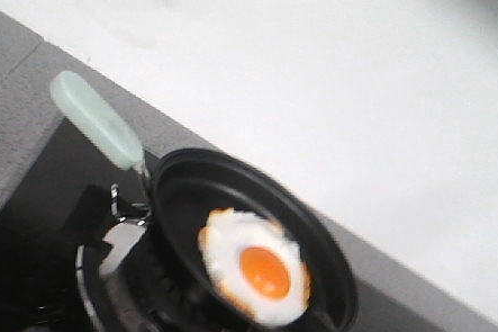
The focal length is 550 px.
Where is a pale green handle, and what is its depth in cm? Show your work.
Position in the image: (96, 118)
Edges: (54, 78), (141, 164)
Apparent size = sqrt((141 - 54)**2 + (164 - 78)**2) = 122 px
Physical size ~ 6.7 cm
Distance from the camera = focal length * physical size / apparent size = 550 * 6.7 / 122 = 30.2 cm
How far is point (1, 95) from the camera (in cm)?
46.7
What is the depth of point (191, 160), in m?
0.40
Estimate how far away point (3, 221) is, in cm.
36.7
